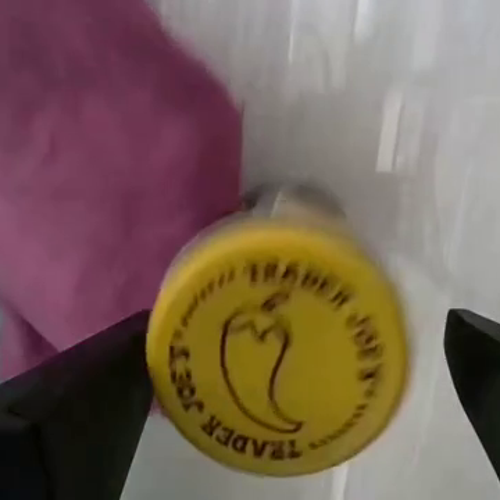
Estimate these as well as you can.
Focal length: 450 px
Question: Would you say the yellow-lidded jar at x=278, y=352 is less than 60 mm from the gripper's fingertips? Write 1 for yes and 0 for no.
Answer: 1

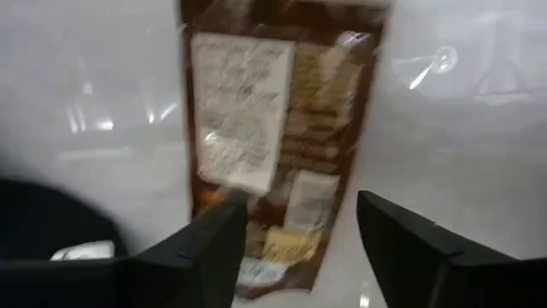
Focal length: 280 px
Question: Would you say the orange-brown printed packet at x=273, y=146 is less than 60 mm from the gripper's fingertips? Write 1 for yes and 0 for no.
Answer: 1

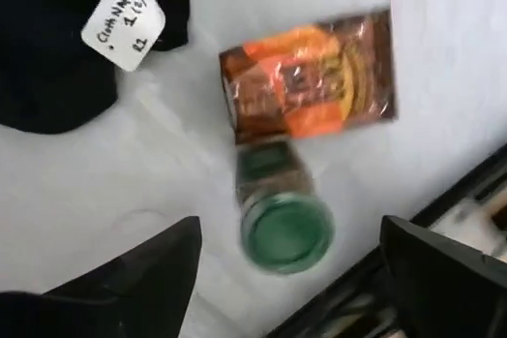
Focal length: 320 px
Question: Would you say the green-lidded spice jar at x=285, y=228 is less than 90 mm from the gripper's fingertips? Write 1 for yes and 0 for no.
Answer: 1

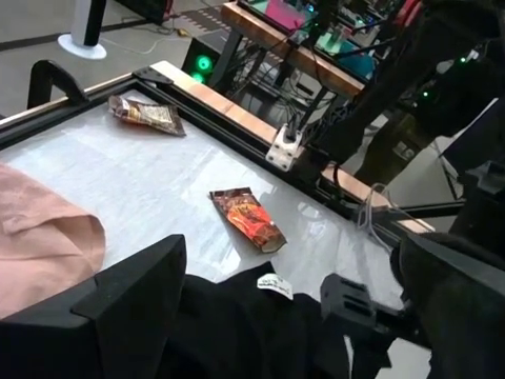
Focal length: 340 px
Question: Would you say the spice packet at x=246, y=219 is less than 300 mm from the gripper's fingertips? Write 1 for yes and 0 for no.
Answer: 0

